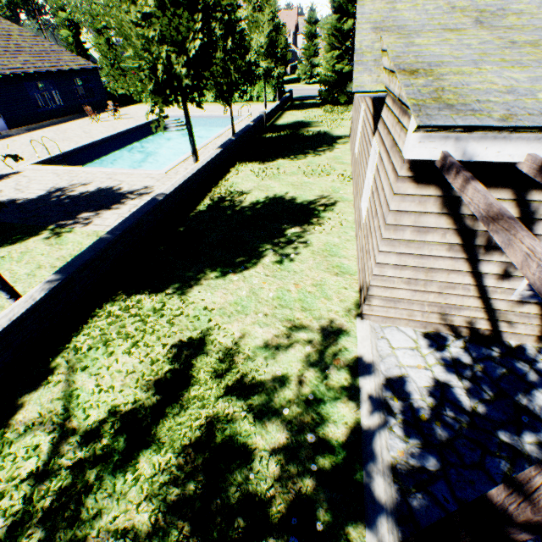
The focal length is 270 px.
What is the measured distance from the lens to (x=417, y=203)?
3621mm

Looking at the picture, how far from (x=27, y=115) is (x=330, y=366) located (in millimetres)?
31160

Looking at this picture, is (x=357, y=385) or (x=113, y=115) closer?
(x=357, y=385)

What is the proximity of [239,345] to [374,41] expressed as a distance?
285 inches

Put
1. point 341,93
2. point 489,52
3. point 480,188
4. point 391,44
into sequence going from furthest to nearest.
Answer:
point 341,93 → point 391,44 → point 489,52 → point 480,188

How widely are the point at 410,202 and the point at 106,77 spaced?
61974 millimetres

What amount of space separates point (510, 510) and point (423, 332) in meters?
3.90

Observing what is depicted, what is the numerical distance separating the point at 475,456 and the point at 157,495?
397 cm

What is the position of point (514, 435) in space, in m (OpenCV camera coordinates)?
(3.24, 2.19, 3.61)

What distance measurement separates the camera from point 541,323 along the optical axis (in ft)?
14.4

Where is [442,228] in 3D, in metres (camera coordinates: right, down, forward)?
(2.38, -0.59, 3.76)

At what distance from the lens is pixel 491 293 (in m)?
4.24

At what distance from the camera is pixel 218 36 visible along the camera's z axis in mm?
13320

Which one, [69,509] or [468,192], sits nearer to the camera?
[468,192]

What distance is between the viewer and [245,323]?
17.2ft

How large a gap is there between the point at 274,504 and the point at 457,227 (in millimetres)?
4184

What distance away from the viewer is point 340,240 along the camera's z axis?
7434mm

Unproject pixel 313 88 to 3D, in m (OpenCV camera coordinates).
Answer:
(6.04, -25.76, 38.25)

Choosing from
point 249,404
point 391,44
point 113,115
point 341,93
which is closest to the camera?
point 249,404

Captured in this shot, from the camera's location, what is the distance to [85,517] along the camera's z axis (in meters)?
3.11

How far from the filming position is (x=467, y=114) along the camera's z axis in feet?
9.15

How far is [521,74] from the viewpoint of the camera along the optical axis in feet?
11.7
